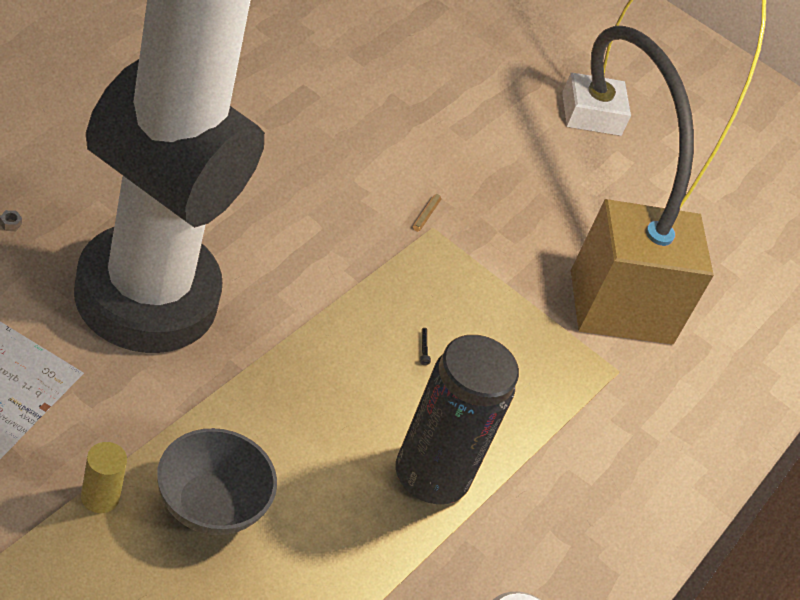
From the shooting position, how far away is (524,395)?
4.493 ft

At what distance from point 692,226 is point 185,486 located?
50.5 cm

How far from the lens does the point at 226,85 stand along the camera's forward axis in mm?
1137

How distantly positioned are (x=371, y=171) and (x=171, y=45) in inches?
17.20

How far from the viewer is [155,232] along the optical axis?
1.23m

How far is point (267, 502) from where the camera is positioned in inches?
47.23

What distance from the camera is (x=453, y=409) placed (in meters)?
1.18

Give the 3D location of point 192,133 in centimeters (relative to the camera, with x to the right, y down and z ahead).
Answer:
(-14.9, -11.9, 115.4)

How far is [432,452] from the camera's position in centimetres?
122.3

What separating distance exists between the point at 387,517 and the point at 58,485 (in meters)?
0.25

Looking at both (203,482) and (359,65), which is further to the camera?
(359,65)

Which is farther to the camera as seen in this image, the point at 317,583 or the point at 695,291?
the point at 695,291

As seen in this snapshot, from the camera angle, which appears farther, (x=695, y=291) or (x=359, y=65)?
(x=359, y=65)

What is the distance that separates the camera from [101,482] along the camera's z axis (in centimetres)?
116.6

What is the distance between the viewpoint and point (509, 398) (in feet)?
3.91

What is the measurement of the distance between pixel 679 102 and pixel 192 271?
441mm

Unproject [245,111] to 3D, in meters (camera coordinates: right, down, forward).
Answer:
(-0.146, -0.178, 1.519)

